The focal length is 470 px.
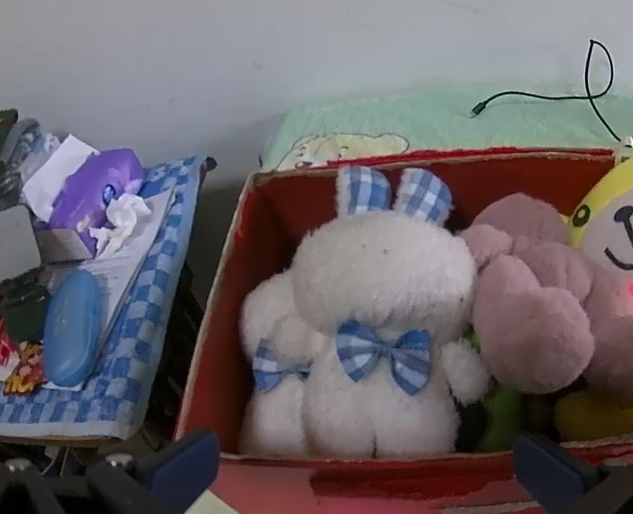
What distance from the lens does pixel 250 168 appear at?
0.736 m

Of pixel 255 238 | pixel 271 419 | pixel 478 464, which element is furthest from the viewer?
pixel 255 238

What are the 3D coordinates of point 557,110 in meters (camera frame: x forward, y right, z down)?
(0.535, 0.306, -0.203)

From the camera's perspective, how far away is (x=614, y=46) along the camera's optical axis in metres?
0.516

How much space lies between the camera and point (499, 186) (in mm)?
277

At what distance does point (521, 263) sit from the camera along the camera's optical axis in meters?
0.192

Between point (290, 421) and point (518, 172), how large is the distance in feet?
0.652

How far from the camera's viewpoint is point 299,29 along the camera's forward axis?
577mm

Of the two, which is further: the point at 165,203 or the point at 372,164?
the point at 165,203

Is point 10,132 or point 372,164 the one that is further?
point 10,132

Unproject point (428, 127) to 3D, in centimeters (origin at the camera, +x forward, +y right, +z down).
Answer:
(54.8, 13.2, -16.1)

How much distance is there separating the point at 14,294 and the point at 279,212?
384 millimetres

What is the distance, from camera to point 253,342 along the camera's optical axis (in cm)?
23.0

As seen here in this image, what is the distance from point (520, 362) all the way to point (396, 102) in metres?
0.523

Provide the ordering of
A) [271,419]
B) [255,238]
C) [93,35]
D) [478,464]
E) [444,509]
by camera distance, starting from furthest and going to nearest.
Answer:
[93,35], [255,238], [271,419], [444,509], [478,464]

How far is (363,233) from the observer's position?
183mm

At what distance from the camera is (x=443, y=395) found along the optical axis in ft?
0.603

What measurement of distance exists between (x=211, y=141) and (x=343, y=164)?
0.473 m

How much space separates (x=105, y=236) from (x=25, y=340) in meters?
0.155

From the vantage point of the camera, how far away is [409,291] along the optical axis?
17.5cm

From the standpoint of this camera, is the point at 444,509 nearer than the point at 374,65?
Yes

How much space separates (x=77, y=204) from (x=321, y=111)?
0.340 metres

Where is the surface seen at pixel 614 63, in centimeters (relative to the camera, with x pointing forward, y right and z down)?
(53.4, 41.1, -29.7)
